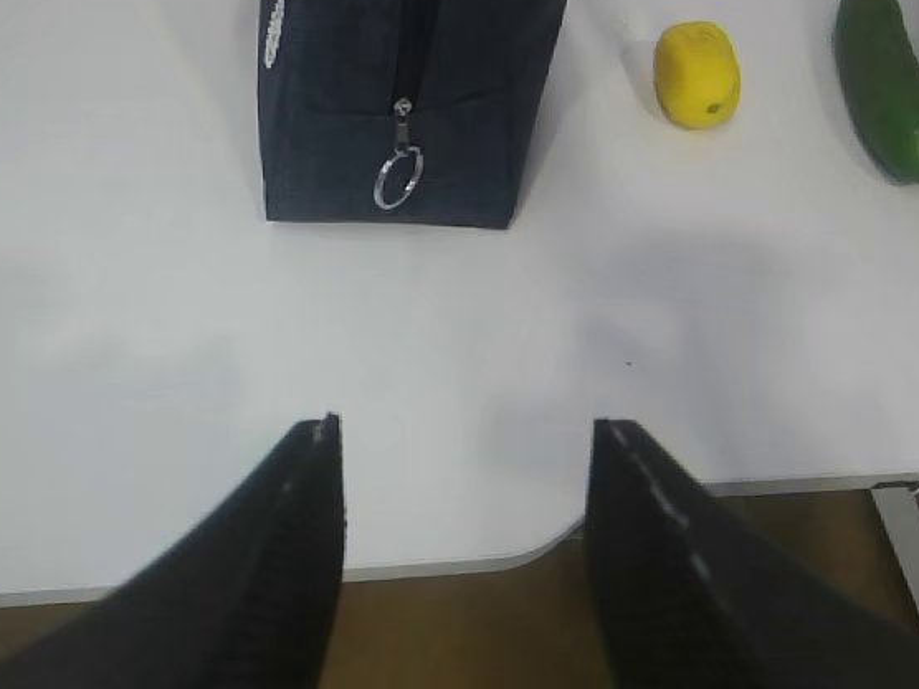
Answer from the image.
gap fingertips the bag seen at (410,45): 23cm.
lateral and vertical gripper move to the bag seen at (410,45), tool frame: Left by 2cm; up by 4cm.
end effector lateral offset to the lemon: Right by 14cm.
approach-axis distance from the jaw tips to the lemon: 38cm.
